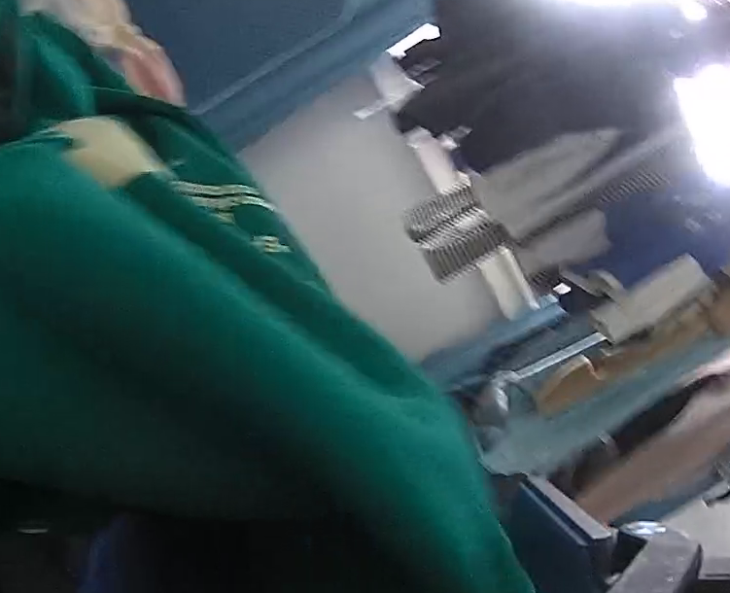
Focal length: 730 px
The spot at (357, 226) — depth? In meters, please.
2.89 meters
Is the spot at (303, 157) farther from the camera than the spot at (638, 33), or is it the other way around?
the spot at (303, 157)
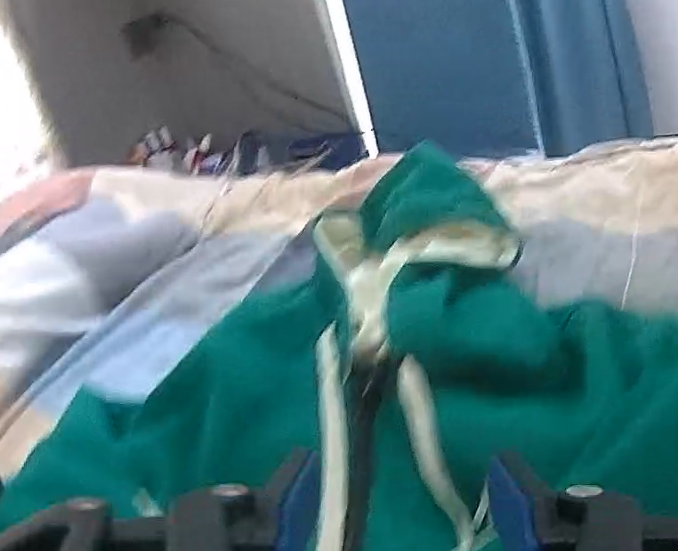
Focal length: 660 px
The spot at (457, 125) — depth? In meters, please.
1.37 meters
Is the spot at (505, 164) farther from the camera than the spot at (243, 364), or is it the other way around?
the spot at (505, 164)
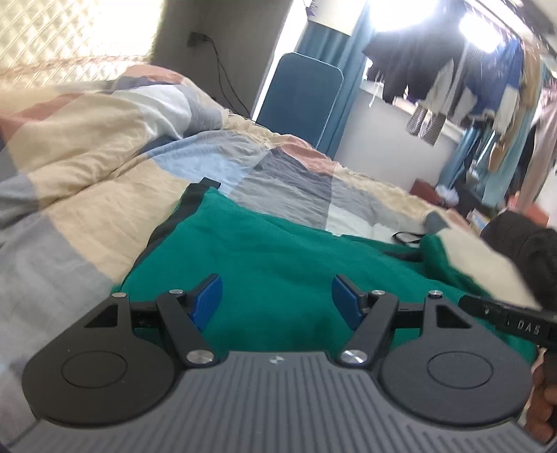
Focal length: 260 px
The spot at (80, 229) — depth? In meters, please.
0.26 meters
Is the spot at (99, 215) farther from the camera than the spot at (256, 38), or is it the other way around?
the spot at (256, 38)
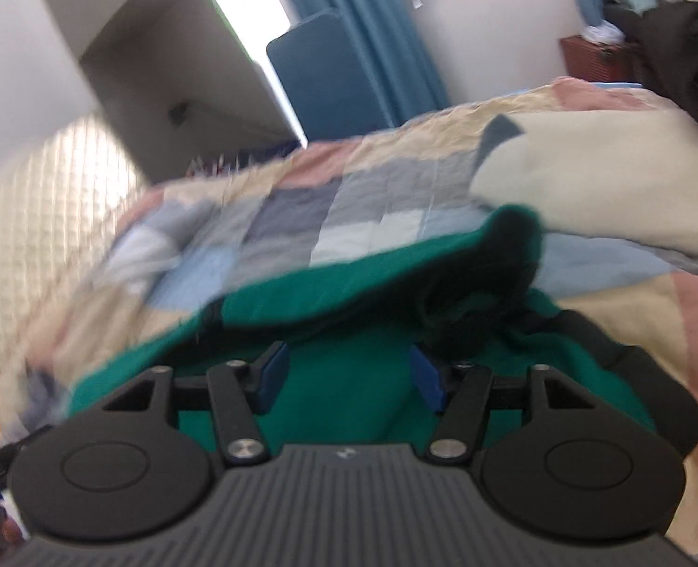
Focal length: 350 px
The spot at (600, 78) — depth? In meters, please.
1.21 meters
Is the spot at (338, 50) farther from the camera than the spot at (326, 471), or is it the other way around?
the spot at (338, 50)
